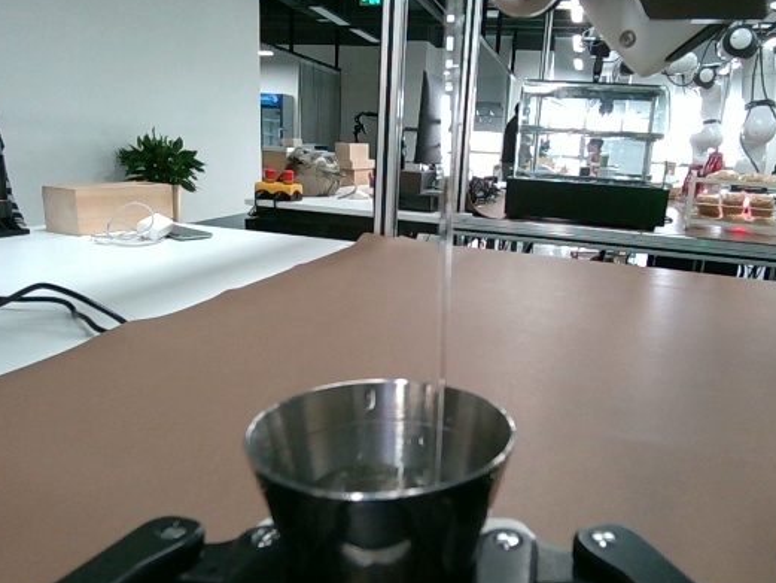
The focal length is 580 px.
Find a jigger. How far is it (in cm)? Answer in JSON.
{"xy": [356, 459], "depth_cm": 17.1}
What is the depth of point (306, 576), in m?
0.122
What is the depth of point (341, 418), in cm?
17.1
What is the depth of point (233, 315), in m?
0.668
